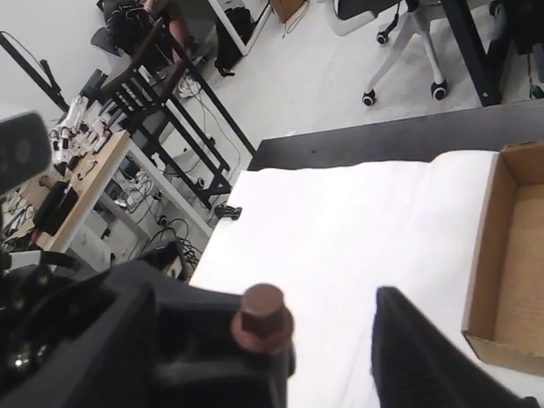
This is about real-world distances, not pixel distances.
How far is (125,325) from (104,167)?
1.146 meters

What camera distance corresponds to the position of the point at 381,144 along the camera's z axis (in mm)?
579

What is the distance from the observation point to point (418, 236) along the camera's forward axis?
44.6 cm

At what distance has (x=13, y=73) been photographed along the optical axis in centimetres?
239.9

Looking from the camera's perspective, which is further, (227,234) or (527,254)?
(227,234)

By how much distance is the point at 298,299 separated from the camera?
510 millimetres

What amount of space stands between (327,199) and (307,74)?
5.906ft

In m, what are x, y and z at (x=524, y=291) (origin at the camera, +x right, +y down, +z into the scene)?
(0.205, 0.071, 0.358)

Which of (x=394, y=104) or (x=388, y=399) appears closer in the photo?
(x=388, y=399)

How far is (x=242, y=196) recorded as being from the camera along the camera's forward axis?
0.713 metres

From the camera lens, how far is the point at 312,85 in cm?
214.4

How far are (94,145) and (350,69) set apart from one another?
4.042 ft

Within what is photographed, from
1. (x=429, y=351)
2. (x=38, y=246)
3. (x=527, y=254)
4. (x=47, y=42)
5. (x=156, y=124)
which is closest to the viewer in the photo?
(x=429, y=351)

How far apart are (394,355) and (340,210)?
443 millimetres

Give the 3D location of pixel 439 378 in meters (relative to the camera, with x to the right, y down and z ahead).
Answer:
(0.031, 0.032, 0.083)

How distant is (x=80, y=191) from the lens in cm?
112.0

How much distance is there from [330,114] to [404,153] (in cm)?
141.1

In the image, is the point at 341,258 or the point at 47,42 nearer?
the point at 341,258

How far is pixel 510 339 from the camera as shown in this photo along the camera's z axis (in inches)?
13.55

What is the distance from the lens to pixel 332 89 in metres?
2.014

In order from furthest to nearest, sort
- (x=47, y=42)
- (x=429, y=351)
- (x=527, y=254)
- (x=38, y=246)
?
(x=47, y=42) → (x=38, y=246) → (x=527, y=254) → (x=429, y=351)

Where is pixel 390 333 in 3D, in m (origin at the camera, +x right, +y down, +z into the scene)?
(0.028, 0.031, 0.106)

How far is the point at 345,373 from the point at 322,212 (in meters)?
0.207
